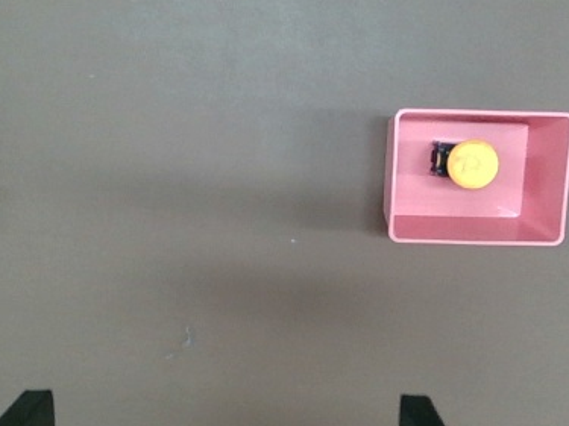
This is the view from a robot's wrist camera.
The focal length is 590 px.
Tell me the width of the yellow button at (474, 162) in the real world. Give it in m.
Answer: Approximately 0.039 m
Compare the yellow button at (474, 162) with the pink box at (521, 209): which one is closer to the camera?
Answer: The yellow button
